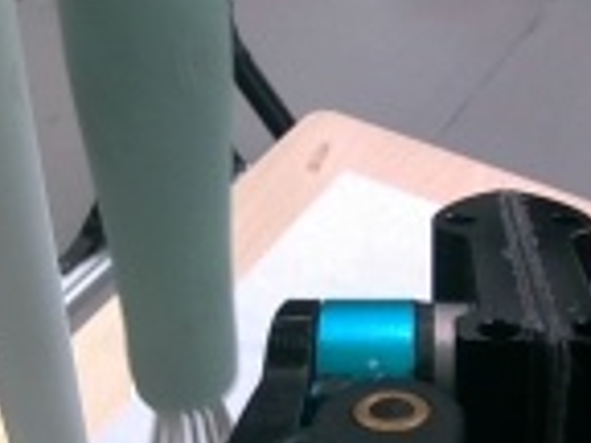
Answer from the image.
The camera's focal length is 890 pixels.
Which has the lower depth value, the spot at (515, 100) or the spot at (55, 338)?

The spot at (55, 338)

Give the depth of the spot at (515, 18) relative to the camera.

About 239 centimeters

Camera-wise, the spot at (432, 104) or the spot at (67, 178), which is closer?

The spot at (67, 178)

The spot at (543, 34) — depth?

About 233 centimeters

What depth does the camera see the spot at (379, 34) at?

About 227 centimeters

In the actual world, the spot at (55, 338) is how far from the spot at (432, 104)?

About 188 centimeters

